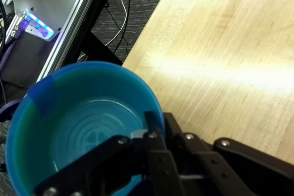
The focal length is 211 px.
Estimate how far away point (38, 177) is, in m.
0.172
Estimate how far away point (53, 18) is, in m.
0.518
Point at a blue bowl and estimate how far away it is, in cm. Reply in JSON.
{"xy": [92, 124], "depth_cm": 19.6}
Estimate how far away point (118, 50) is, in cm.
161.6
